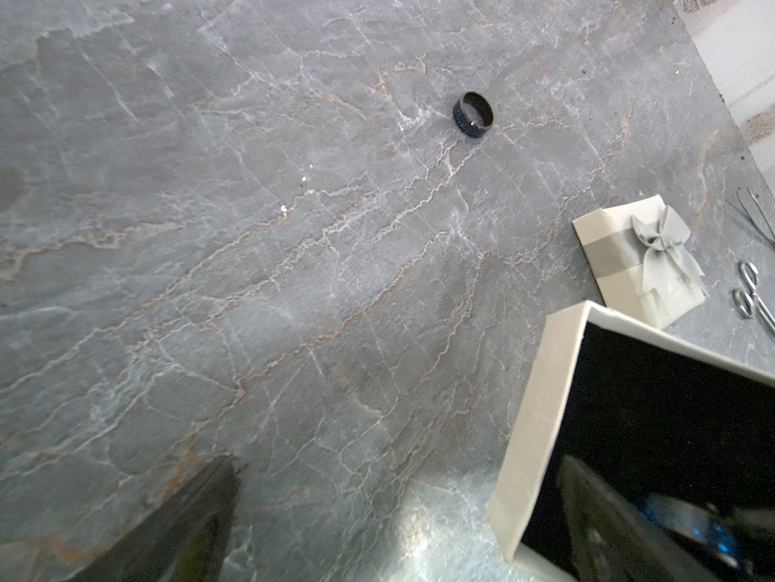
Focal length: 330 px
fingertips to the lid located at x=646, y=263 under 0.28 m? yes
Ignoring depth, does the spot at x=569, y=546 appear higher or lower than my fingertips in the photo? lower
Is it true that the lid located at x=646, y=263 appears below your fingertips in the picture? no
